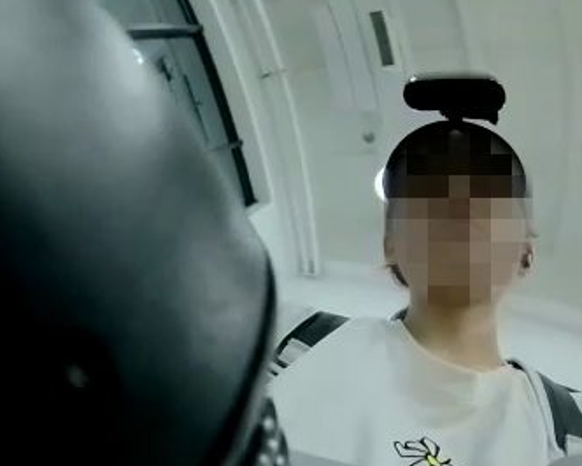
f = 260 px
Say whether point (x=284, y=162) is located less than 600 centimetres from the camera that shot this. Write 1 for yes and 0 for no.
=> 1
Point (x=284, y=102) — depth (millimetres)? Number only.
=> 3772
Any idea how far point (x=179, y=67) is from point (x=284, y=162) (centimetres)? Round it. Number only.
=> 192
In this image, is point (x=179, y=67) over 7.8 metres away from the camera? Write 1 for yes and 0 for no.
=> 0
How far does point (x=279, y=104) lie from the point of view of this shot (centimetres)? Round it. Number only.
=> 381
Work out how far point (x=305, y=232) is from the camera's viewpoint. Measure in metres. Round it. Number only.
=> 4.45
